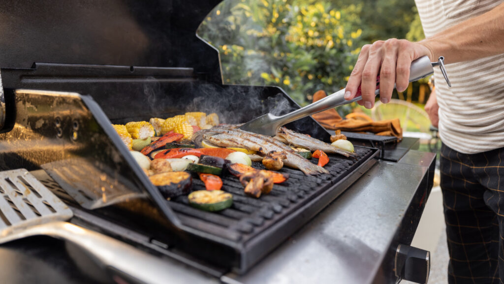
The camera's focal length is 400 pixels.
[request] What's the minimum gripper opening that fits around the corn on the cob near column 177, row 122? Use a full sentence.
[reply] To grasp the corn on the cob near column 177, row 122, the gripper must open about 42 mm.
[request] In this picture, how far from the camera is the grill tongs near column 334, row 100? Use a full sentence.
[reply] From where the picture was taken, the grill tongs near column 334, row 100 are about 696 mm away.
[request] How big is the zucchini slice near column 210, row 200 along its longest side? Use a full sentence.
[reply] Based on the photo, the length of the zucchini slice near column 210, row 200 is estimated at 57 mm.
